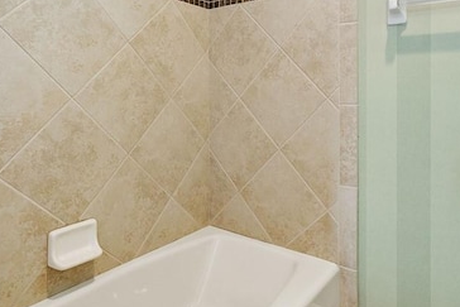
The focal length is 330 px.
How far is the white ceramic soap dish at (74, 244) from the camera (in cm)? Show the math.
Opposite edges: (47, 265), (102, 248)
Actual size ≈ 19.7 cm
Size in pixels = √((102 - 47)² + (265 - 248)²) = 58 px
Depth = focal length · actual size / size in pixels = 330 · 19.7 / 58 = 112.1 cm
